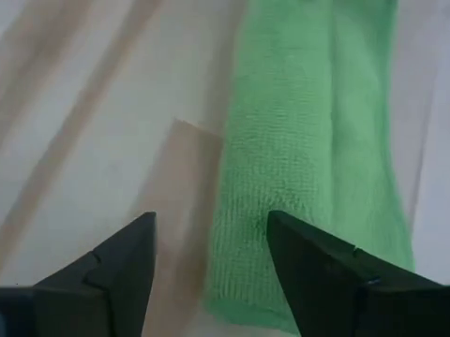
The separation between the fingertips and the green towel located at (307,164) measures 4.4 centimetres.
